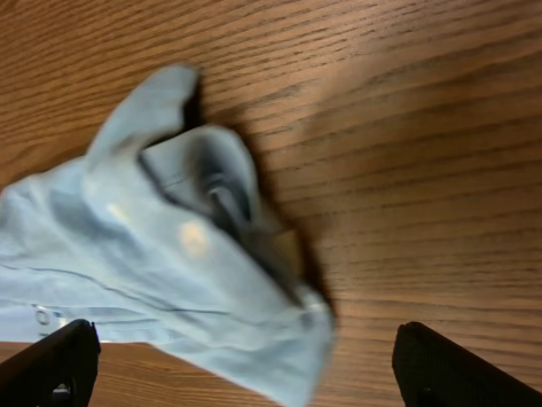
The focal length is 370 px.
Query: Question for the scene: gripper goes 2 inches ahead in its facing direction — is the blue fabric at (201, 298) still beyond it? Yes or no?
Result: yes
Query: side-to-side offset of the blue fabric from fingertips
Result: left: 1.1 inches
